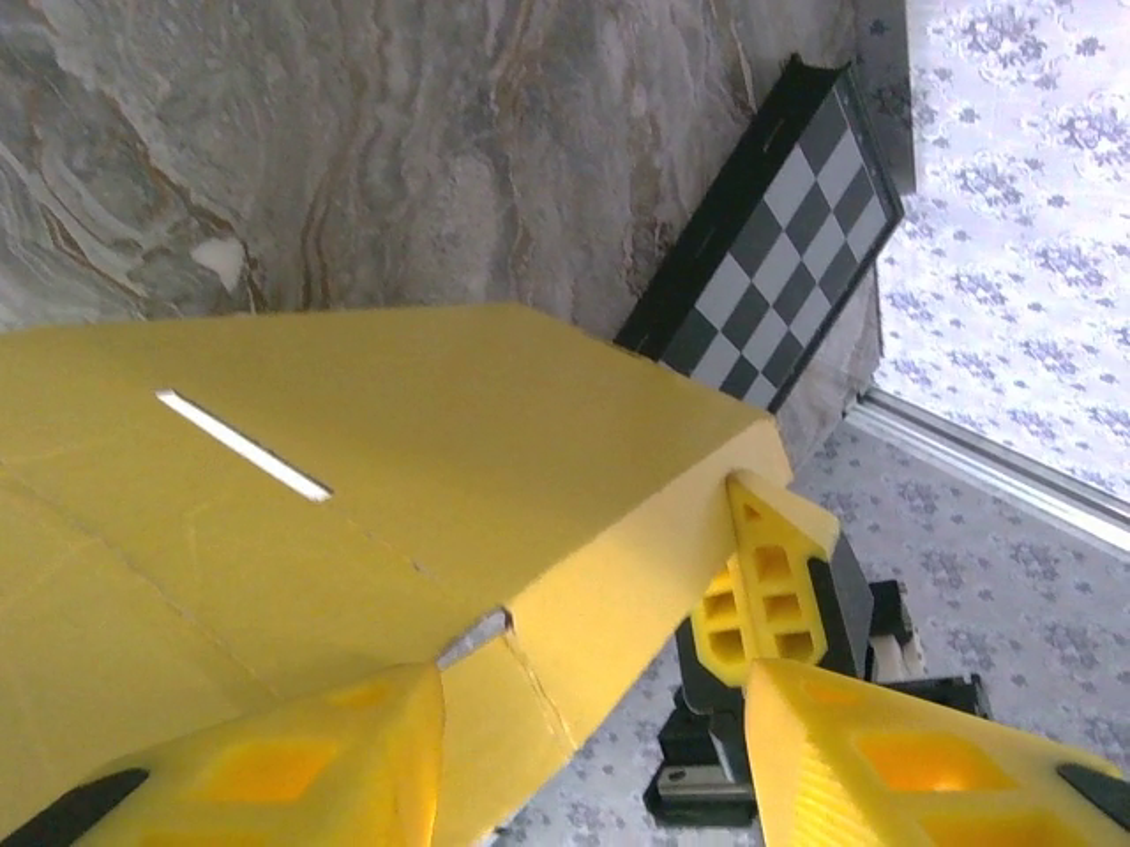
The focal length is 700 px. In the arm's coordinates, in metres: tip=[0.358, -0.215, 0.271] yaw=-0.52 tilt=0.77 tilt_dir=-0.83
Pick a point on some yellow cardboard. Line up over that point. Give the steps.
Yellow cardboard: pixel (507, 463)
Spot straight below the gripper: (96, 205)
Offset right in the picture ≈ 0.037 m
Offset up in the picture ≈ -0.025 m
Picture right, in the arm's axes = (cos(yaw), sin(yaw)) = (cos(-0.52), sin(-0.52)) = (0.868, -0.497)
Picture up, in the arm's axes = (-sin(yaw), cos(yaw)) = (0.497, 0.868)
Move = offset right * picture right + offset up * picture up = 0.037 * (0.868, -0.497) + (-0.025) * (0.497, 0.868) = (0.020, -0.040) m
New position = tip + move = (0.358, -0.215) + (0.020, -0.040) = (0.378, -0.255) m
Length of the move = sqrt(0.020^2 + (-0.040)^2) = 0.045 m
Lined up before the move (within 0.02 m)? 0.045 >= 0.02, so no
